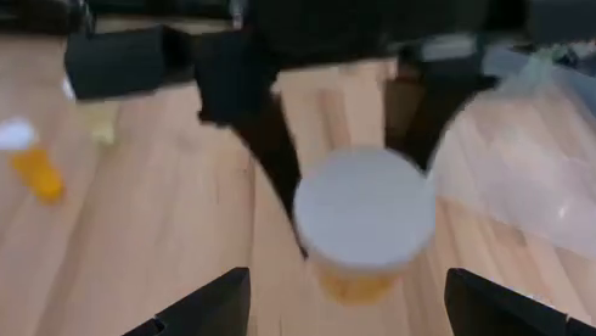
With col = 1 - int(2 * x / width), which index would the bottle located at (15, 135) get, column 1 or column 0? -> column 1
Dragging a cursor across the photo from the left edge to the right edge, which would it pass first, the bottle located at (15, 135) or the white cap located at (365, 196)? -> the bottle
